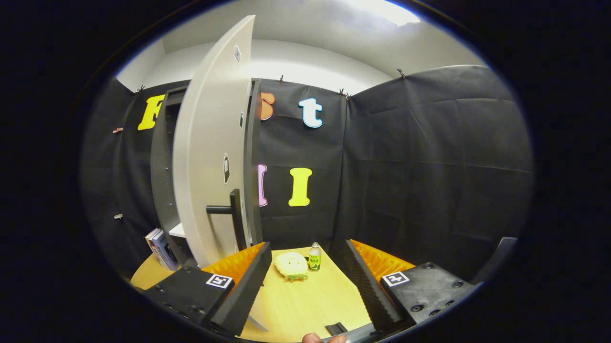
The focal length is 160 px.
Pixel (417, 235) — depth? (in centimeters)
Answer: 59.4 centimeters from the camera.
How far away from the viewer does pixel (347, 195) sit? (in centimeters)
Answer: The depth is 104.3 centimeters.
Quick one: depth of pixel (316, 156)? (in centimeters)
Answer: Around 101.9 centimeters.
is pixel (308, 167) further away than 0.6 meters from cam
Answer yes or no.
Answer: Yes.
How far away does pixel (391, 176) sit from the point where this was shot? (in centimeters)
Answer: 76.4 centimeters.
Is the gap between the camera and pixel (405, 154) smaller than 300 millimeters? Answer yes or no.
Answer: No.
